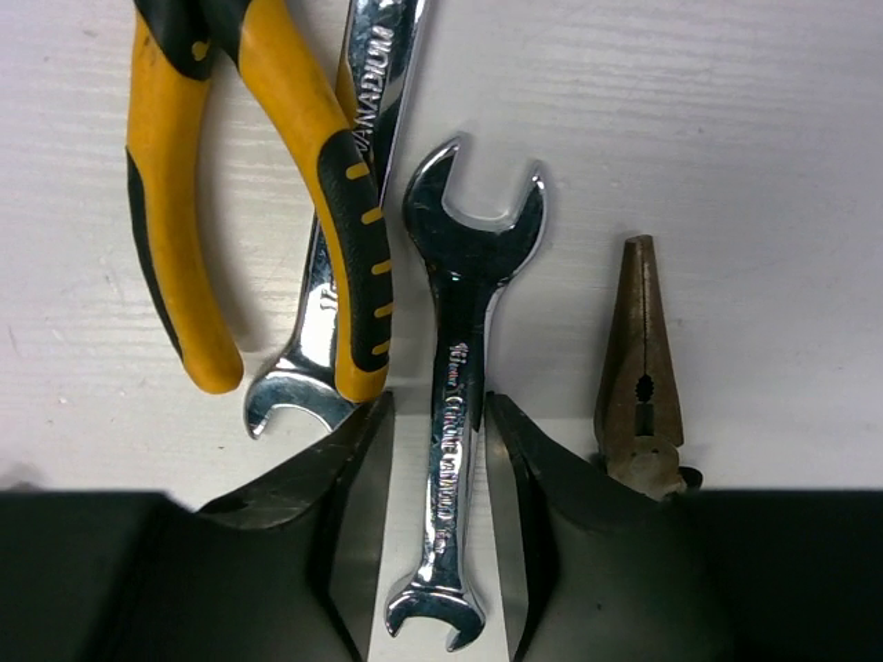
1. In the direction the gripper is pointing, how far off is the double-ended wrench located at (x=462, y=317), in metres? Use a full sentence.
Along where the gripper points, the separation between its tips and the double-ended wrench located at (x=462, y=317) is 0.006 m.
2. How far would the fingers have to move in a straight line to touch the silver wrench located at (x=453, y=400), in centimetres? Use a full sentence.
Distance from the claw tips to the silver wrench located at (x=453, y=400) is estimated at 1.0 cm.
